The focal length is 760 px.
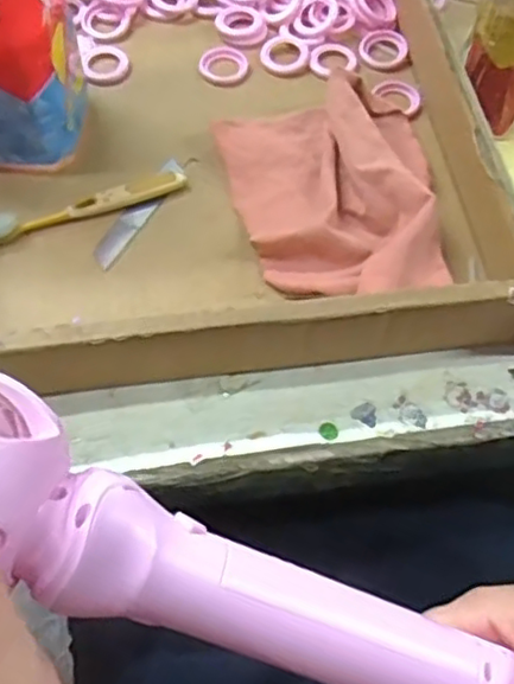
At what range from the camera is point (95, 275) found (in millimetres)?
474

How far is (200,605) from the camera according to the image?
0.937ft

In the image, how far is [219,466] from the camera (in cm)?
42.1

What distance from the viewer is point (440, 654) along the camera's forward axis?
30.5cm

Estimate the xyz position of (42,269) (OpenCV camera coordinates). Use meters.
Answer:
(-0.135, -0.046, 0.479)

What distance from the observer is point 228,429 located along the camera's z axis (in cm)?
42.9

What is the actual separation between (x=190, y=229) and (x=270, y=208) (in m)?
0.055

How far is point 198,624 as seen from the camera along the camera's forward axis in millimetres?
286

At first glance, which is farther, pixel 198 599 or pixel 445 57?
pixel 445 57

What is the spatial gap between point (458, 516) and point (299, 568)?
0.252 metres

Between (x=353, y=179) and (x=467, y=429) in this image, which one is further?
(x=353, y=179)

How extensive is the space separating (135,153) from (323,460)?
25.9 cm

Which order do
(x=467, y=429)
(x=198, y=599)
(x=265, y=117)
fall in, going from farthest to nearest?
(x=265, y=117)
(x=467, y=429)
(x=198, y=599)

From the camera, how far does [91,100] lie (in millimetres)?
554

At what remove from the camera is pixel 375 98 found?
542 mm

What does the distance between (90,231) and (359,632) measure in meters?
0.303

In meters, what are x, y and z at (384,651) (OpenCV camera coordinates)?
(0.050, 0.122, 0.300)

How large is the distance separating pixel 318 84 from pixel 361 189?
0.397 ft

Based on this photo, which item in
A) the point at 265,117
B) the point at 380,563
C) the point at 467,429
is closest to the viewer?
the point at 467,429

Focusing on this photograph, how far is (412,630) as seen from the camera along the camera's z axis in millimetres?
308

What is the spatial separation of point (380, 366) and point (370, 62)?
0.264 meters

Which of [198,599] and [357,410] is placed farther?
[357,410]

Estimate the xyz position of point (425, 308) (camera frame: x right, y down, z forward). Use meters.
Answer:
(0.092, -0.018, 0.411)
